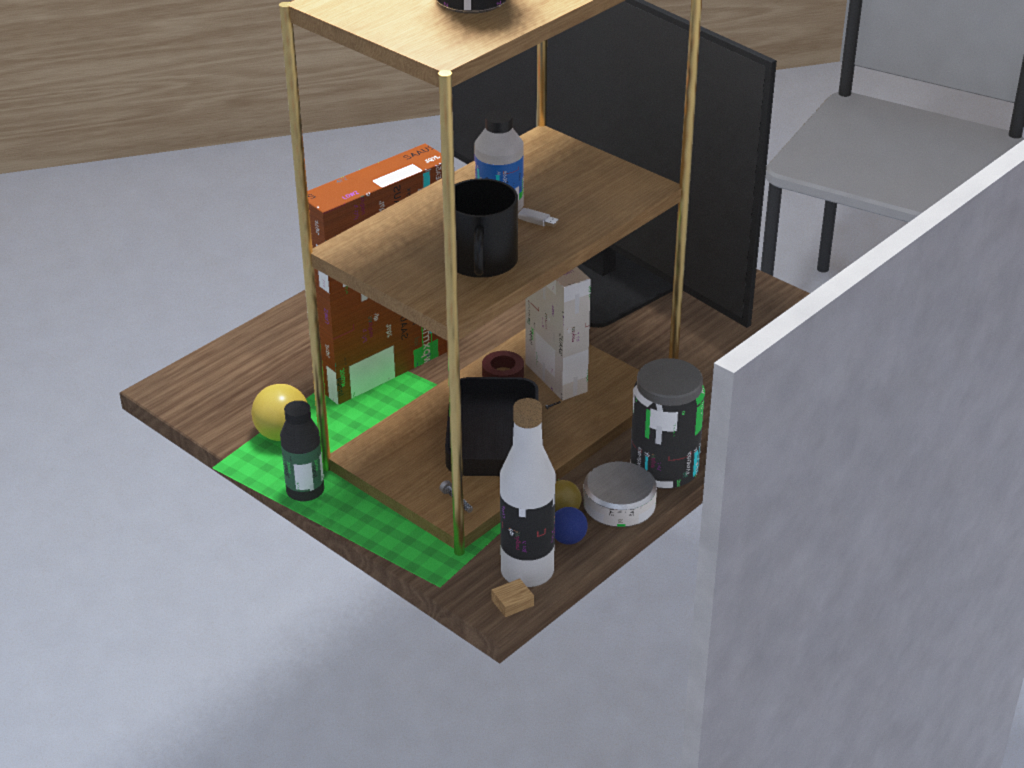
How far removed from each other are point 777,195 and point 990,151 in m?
0.459

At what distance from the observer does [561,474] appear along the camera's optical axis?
2.080 m

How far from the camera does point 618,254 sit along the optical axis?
2.456m

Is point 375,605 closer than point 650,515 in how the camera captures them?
No

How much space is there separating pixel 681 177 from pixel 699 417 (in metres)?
0.279

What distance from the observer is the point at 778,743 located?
1.831 metres

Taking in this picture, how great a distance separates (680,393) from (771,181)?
165.3 cm

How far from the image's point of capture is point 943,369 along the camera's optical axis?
174.1cm

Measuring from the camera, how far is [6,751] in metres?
2.923

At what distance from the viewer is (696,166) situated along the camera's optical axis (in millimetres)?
2152

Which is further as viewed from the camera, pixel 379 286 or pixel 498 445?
pixel 498 445

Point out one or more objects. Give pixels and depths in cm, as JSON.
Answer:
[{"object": "jar", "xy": [668, 421], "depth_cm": 199.8}]

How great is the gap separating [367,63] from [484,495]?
2.719 metres

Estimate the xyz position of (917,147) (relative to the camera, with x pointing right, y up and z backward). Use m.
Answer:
(0.845, 0.493, -3.617)

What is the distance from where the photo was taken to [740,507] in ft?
4.974

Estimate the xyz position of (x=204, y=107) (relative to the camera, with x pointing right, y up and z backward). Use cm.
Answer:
(-79.6, 71.6, -449.6)

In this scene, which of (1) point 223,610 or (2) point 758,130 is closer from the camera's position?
(2) point 758,130

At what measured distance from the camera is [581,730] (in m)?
2.955
